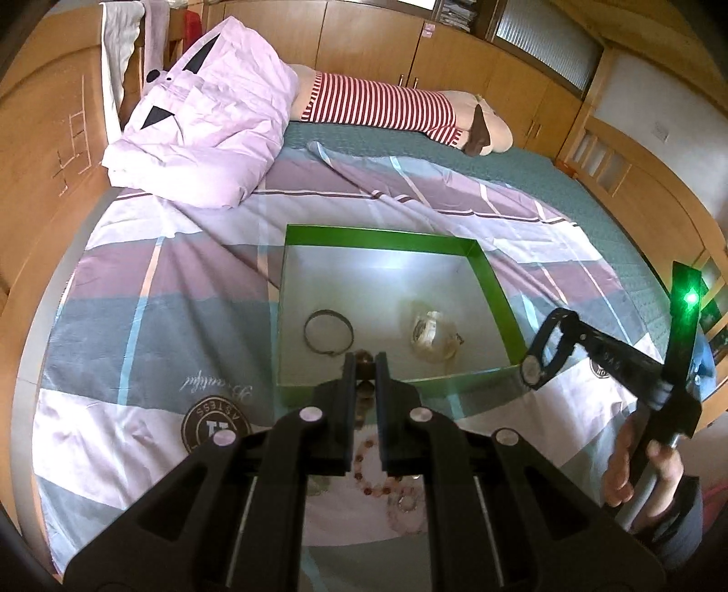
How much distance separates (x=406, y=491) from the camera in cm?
23.1

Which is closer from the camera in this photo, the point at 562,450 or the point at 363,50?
the point at 562,450

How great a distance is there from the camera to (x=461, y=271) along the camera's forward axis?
0.432m

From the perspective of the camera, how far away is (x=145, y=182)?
343mm

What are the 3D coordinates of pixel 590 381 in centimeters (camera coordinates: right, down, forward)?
(39.7, 16.1, 35.4)

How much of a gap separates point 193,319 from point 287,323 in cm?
12.3

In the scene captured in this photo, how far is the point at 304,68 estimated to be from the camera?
2.291 feet

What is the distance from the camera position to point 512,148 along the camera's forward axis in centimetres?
115.0

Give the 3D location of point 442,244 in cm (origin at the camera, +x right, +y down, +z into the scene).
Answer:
(11.3, -6.5, 39.5)

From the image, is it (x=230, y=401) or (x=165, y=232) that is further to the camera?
(x=165, y=232)

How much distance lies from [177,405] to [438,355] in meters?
0.305

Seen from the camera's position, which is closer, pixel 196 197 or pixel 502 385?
pixel 502 385

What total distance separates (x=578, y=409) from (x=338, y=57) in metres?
1.266

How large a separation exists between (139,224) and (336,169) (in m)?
0.419

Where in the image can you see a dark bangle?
(329, 331)

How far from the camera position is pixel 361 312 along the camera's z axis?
0.360 metres

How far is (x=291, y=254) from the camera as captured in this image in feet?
1.195

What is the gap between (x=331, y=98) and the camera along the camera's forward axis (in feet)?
2.412
